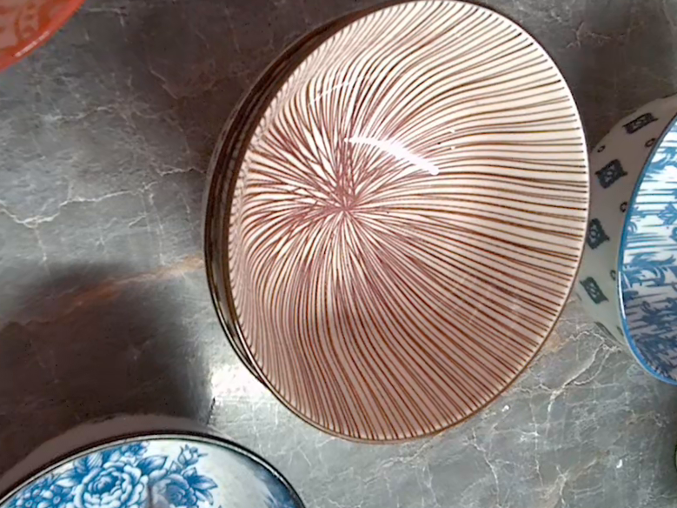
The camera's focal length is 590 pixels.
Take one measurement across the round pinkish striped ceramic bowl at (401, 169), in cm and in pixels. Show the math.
Actual size ≈ 11.3 cm
Opposite edges: (397, 2), (397, 440)
Apparent size = 440 - 2 = 438 px
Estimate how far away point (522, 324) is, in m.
0.18
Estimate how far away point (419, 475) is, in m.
0.27
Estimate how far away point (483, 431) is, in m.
0.28
